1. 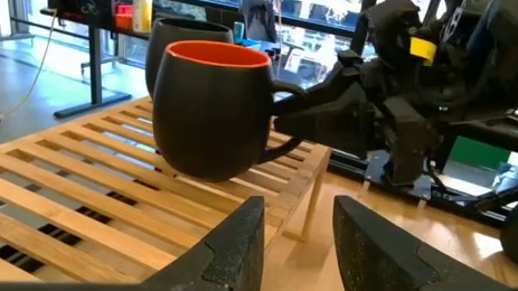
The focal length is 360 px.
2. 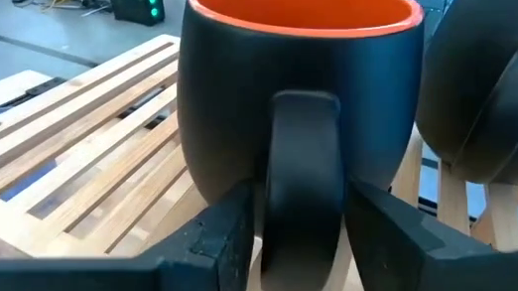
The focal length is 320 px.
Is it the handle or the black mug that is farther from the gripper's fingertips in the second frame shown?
The black mug
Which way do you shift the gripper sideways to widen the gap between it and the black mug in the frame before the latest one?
Right
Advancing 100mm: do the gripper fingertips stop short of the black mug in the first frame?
Yes
